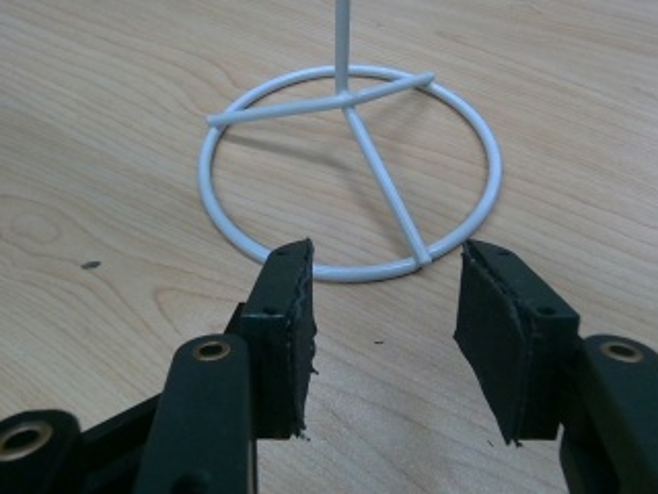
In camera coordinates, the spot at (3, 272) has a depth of 7.0 in.
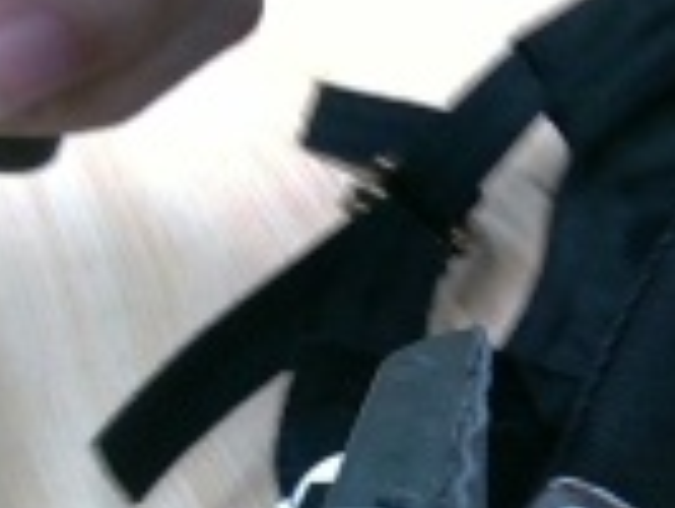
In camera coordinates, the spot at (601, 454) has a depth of 5.2 in.
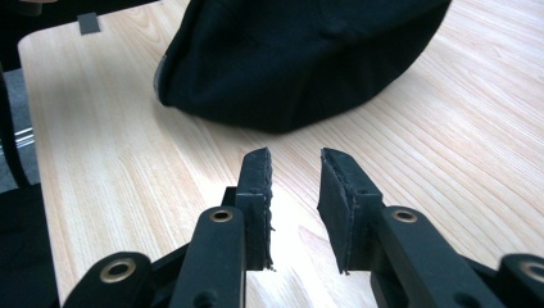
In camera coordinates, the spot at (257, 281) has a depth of 5.9 in.
